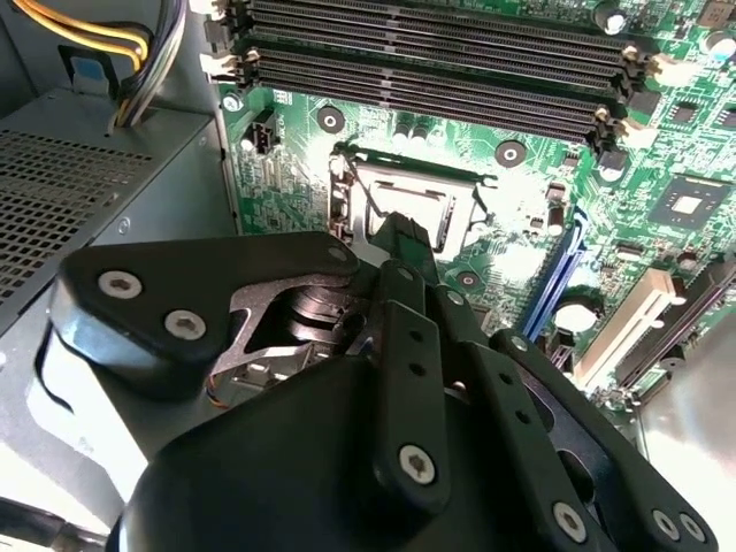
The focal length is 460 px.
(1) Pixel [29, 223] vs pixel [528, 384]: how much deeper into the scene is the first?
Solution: 5 centimetres
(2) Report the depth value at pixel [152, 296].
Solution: 8 centimetres
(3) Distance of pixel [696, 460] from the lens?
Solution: 23 centimetres
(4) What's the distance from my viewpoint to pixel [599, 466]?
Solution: 9 centimetres
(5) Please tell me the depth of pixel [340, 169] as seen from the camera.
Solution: 20 centimetres
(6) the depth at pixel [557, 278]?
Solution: 21 centimetres
